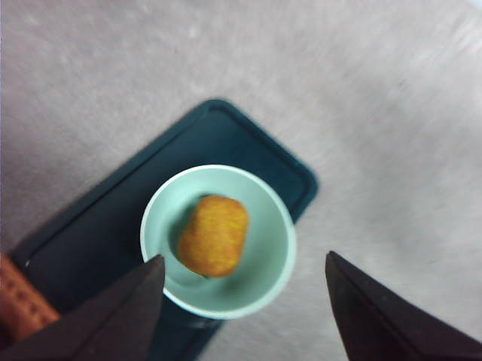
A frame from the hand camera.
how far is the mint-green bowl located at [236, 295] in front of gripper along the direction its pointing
~12.4 centimetres
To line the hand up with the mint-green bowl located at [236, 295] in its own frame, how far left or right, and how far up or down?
left by 0.9 centimetres / down by 11.4 centimetres
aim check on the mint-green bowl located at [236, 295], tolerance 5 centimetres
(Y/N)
N
